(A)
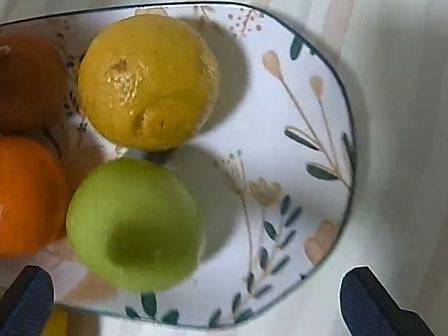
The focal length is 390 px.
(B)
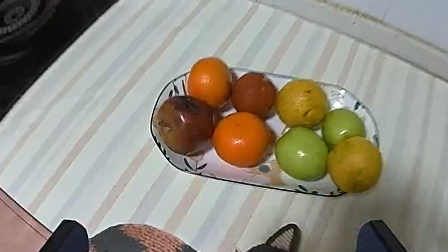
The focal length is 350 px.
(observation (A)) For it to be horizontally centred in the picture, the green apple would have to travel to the right.
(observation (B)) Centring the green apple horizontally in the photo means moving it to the left.
